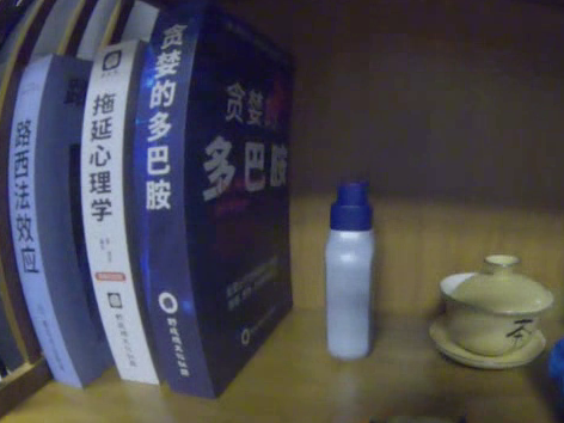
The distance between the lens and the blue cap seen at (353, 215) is 25.2 centimetres.
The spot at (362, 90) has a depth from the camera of 33.5 centimetres.
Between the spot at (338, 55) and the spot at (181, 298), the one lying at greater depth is the spot at (338, 55).
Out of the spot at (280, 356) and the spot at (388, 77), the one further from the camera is the spot at (388, 77).
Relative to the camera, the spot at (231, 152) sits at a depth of 24.8 centimetres.
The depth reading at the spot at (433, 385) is 21.1 centimetres.
